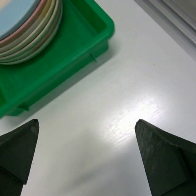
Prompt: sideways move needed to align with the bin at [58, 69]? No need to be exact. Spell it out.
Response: Left: four centimetres

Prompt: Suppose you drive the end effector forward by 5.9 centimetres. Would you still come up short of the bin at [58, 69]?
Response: Yes

